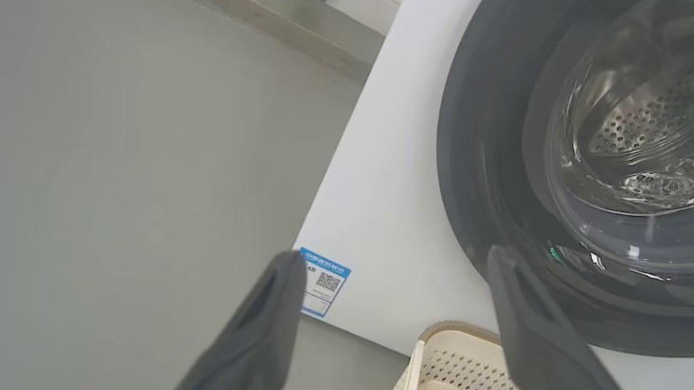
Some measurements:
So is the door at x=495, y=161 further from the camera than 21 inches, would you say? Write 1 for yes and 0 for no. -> 0
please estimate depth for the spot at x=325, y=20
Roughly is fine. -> 40 inches
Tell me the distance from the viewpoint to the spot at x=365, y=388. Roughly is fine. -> 23 inches
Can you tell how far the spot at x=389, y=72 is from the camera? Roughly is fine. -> 16 inches
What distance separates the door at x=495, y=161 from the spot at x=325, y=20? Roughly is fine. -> 29 inches
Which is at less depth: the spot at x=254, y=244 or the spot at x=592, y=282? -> the spot at x=592, y=282
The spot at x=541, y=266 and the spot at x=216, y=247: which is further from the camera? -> the spot at x=216, y=247
